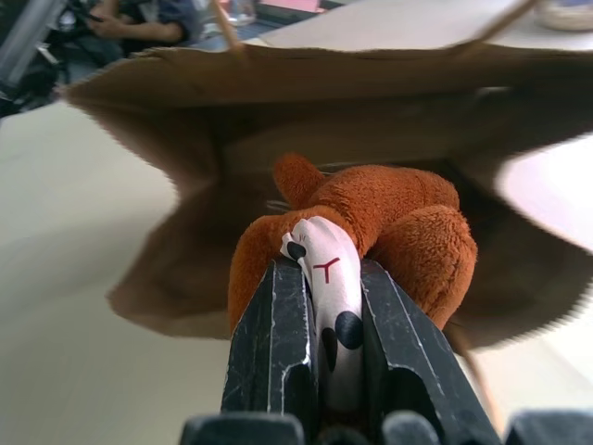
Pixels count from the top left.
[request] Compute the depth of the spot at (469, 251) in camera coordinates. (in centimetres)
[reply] Approximately 9.3 centimetres.
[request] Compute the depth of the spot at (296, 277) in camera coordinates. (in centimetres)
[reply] Estimated at 7.5 centimetres.
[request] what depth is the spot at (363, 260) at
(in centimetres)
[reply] Its depth is about 8.9 centimetres.
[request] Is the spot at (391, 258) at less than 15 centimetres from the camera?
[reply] yes
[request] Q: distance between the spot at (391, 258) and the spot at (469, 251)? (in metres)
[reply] The distance is about 0.019 metres.
